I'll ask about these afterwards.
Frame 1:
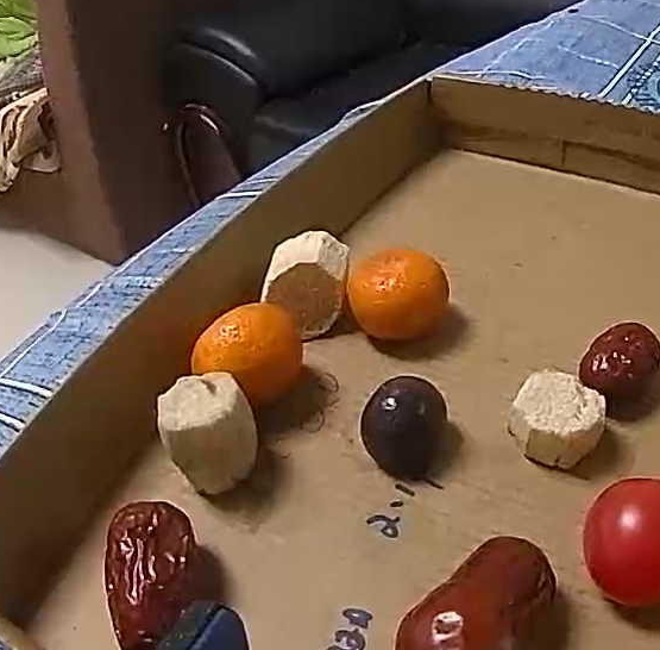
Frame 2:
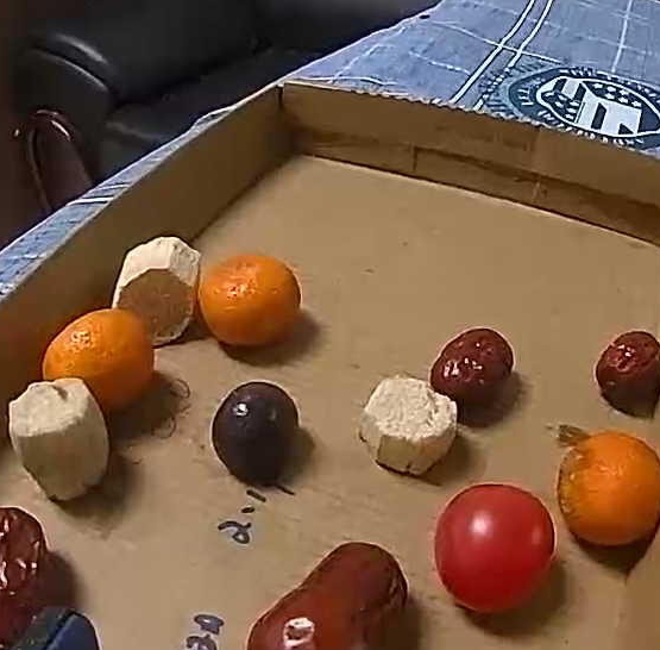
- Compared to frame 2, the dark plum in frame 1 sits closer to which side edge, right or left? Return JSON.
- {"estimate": "right"}
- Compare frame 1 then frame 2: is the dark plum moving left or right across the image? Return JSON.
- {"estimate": "left"}
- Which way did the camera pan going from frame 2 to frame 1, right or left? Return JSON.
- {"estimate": "left"}
